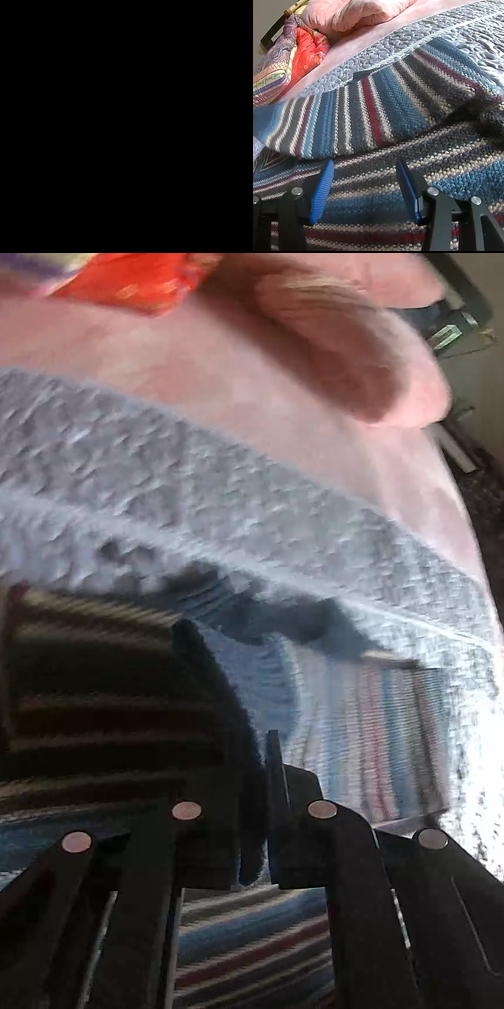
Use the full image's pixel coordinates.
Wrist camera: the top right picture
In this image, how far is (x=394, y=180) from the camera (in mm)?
143

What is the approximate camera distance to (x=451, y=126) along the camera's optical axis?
143mm

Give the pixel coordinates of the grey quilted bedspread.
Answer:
(501, 44)

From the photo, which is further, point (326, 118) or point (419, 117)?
point (326, 118)

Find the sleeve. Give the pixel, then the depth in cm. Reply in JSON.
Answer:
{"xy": [364, 113], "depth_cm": 22.0}

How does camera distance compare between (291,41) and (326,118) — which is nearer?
(326,118)

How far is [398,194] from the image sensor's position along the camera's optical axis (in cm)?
13.2

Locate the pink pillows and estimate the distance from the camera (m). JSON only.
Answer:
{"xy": [364, 1], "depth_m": 0.496}

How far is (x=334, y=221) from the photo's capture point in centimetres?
14.4

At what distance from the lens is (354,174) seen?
0.17 metres

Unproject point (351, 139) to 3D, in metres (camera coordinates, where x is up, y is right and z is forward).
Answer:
(-0.018, -0.035, 0.199)

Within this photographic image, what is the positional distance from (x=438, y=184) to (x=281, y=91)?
31.46 inches

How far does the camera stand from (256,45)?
1.37 meters

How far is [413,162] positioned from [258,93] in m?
0.83

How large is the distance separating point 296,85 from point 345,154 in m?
0.64

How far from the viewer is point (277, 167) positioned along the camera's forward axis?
26.3 cm

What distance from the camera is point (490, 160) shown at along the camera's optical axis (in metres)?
0.10

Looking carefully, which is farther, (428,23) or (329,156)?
(428,23)

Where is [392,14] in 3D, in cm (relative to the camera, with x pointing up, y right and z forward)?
(48.2, 7.1, 54.0)

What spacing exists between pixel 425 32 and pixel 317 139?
328mm
